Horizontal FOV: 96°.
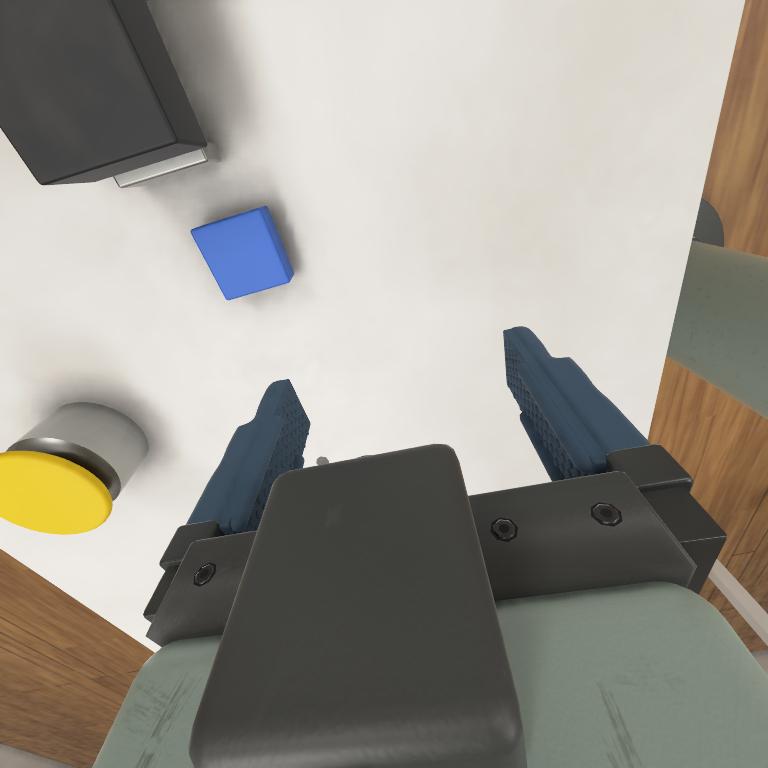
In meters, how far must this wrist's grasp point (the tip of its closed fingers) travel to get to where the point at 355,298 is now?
0.17

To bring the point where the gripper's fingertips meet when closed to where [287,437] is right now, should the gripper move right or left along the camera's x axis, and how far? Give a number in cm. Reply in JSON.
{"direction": "left", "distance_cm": 4.6}

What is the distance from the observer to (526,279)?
0.31 meters

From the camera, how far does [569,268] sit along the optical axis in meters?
0.31

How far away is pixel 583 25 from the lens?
8.84 inches

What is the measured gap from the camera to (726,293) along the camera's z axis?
69.7 cm

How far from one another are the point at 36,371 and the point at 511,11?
18.88 inches

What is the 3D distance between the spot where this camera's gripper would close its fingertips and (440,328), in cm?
18.7

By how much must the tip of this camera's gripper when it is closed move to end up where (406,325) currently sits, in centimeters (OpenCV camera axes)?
(1.5, -5.4, 17.0)

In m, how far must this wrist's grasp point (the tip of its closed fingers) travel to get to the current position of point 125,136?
0.18

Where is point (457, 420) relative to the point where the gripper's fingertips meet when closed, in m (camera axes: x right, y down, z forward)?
(0.077, 0.043, 0.236)

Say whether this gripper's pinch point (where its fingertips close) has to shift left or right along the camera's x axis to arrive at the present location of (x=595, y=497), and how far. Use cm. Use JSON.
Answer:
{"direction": "right", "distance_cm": 3.3}

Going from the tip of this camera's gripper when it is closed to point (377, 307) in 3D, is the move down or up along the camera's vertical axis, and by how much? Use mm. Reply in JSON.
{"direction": "up", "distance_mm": 68}

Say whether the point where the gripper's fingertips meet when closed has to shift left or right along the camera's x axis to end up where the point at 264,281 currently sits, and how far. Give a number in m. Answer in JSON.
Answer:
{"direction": "left", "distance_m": 0.101}

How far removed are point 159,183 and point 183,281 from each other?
72mm

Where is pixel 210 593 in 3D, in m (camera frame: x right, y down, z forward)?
(-0.034, 0.041, 0.068)

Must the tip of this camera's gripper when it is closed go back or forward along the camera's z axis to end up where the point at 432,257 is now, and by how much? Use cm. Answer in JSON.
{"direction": "forward", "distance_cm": 13.8}

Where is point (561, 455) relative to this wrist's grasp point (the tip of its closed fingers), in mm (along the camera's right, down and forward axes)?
(46, 23, -56)

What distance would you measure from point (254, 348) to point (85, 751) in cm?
504.2

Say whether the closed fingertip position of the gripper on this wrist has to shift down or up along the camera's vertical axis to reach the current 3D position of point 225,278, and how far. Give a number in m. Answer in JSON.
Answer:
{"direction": "up", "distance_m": 0.080}
